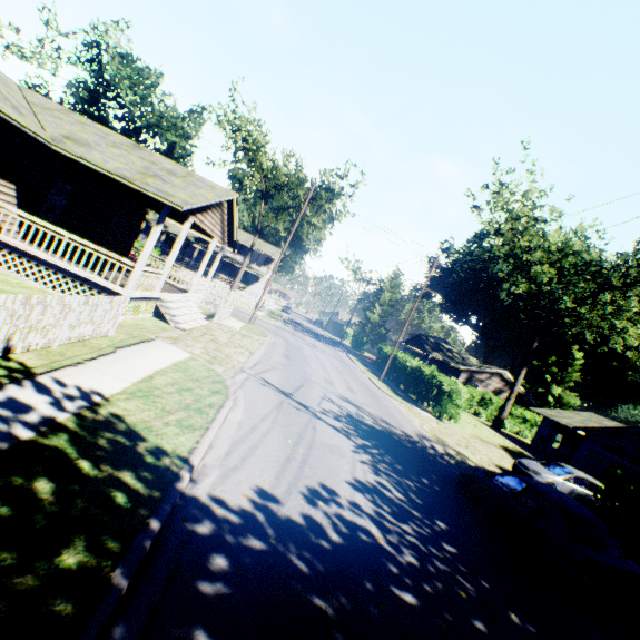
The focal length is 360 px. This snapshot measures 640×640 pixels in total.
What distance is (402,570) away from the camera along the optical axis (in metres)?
5.84

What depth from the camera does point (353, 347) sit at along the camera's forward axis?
5894 cm

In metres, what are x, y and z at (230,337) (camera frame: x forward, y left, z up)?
(18.74, 4.64, -0.94)

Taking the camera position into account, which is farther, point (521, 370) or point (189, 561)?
point (521, 370)

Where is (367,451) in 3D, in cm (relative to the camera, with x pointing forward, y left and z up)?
(1098, -149, -407)

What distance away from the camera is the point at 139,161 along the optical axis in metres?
14.3

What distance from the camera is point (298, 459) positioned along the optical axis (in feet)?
27.1

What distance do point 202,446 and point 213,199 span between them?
35.3ft

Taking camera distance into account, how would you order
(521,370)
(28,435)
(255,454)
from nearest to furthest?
(28,435) < (255,454) < (521,370)

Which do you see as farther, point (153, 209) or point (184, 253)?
point (184, 253)

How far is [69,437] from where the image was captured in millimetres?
5231

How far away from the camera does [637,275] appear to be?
34.3 meters

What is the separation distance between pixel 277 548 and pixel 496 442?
2691cm

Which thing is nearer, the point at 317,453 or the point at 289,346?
the point at 317,453

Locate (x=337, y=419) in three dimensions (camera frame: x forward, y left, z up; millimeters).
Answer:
(12991, -660, -3620)

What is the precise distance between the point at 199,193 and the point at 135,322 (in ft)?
18.5

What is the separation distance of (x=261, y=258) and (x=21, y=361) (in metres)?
57.3

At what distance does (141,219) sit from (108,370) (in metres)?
16.4

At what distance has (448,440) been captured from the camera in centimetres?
1841

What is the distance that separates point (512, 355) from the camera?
70.4 metres

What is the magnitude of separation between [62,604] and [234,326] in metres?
20.2

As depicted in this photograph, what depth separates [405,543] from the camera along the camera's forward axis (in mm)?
6705

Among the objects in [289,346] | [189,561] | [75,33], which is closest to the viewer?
[189,561]
